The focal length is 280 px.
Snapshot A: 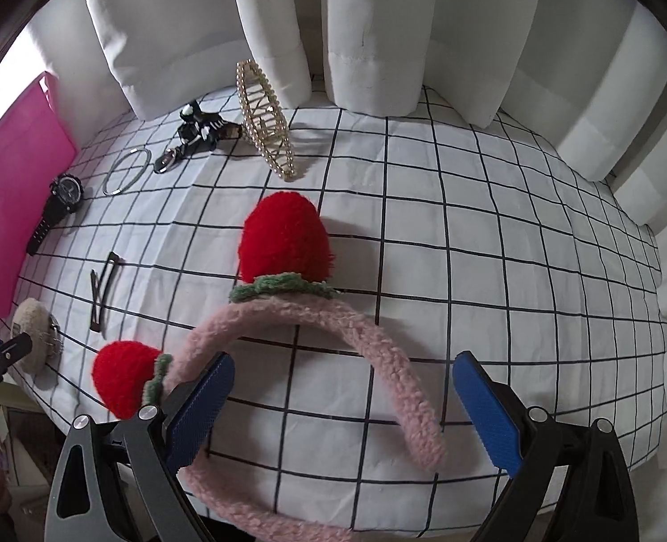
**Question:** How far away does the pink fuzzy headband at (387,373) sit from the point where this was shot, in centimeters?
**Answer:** 13.3 cm

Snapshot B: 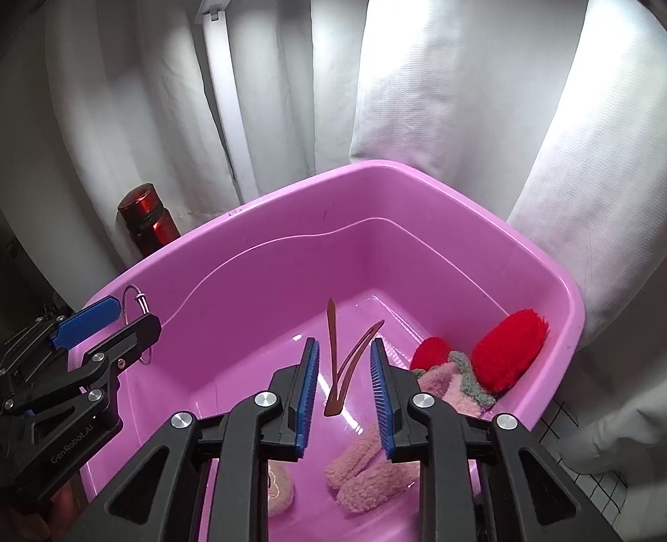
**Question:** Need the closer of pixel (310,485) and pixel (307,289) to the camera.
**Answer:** Pixel (310,485)

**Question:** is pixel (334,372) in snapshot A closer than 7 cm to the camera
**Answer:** No

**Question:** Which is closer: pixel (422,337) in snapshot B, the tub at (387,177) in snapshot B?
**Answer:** The tub at (387,177) in snapshot B

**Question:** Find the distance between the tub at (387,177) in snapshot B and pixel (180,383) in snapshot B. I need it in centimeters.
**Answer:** 32.8 cm

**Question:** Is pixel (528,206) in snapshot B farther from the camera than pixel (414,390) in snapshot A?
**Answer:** Yes

